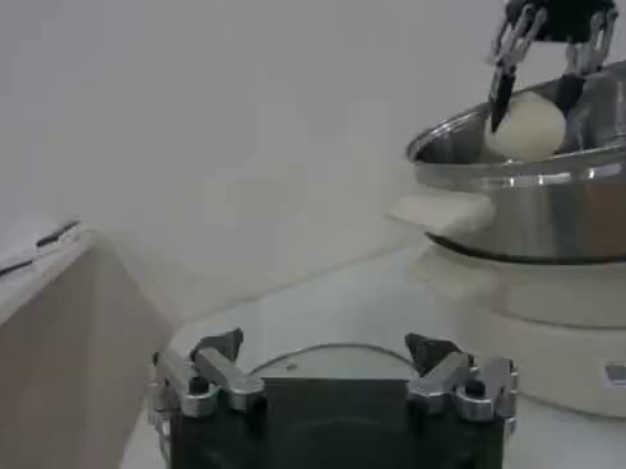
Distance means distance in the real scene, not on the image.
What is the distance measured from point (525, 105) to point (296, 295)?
1.435ft

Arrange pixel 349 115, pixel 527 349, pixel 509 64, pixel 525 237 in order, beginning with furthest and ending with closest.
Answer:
pixel 349 115, pixel 509 64, pixel 527 349, pixel 525 237

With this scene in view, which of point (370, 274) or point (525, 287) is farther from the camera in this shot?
point (370, 274)

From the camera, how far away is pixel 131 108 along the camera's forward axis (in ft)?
2.072

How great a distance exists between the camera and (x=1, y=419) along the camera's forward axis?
0.779 meters

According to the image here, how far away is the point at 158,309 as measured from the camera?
74.2cm

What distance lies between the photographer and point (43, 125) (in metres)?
0.629

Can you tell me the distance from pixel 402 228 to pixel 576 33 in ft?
1.311

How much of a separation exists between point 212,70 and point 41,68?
0.814ft

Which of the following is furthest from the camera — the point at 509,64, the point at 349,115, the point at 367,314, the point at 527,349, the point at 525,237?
the point at 349,115

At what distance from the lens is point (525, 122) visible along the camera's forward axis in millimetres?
406

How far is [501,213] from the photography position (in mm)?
285

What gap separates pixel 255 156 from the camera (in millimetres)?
669

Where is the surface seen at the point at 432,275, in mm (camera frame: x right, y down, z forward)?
(103, 36, 363)

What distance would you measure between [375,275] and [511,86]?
1.163ft

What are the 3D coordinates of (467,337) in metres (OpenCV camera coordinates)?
(0.153, 0.102, 0.420)

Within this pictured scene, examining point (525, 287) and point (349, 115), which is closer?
point (525, 287)

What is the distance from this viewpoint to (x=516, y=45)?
376mm

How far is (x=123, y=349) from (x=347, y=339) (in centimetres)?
45.7

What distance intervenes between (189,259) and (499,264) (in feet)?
1.767

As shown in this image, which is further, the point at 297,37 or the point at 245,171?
the point at 245,171

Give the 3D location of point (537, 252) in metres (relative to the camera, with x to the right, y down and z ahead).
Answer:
(0.149, 0.012, 0.281)

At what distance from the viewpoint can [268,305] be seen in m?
0.703
